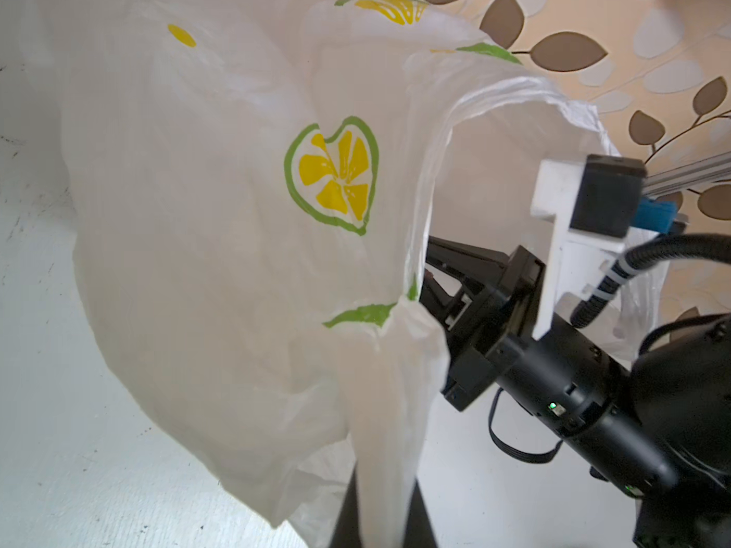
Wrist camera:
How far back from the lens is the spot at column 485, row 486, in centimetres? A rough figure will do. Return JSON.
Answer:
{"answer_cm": 44}
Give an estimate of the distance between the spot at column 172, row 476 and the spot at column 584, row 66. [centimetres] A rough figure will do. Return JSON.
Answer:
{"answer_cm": 75}
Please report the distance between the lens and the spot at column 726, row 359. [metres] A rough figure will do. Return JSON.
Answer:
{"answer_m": 0.13}
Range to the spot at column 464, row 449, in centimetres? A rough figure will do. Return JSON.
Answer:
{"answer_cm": 43}
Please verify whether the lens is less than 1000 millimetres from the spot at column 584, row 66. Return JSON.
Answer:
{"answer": true}
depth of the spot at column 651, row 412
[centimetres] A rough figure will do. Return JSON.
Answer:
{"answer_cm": 16}
